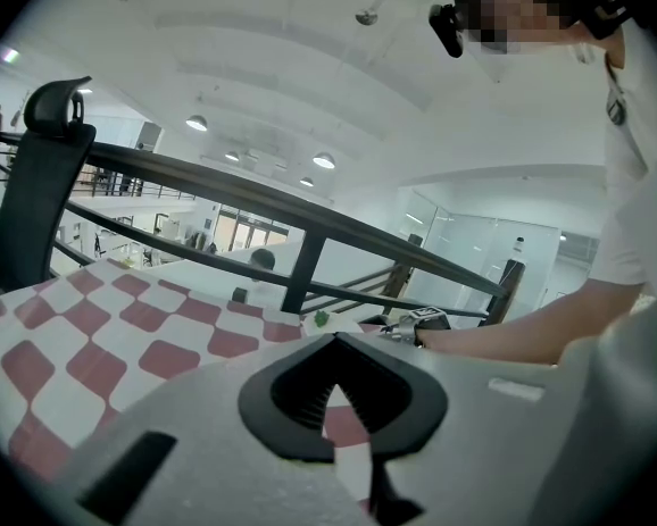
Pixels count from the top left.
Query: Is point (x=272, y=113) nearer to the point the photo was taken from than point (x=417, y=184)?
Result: no
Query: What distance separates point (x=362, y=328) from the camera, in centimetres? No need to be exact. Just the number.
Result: 49
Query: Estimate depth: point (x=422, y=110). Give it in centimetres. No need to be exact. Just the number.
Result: 236
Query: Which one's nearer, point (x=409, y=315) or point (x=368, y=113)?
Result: point (x=409, y=315)
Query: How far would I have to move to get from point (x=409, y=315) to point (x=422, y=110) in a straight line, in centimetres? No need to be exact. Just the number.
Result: 400
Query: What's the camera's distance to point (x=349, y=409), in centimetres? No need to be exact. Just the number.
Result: 23
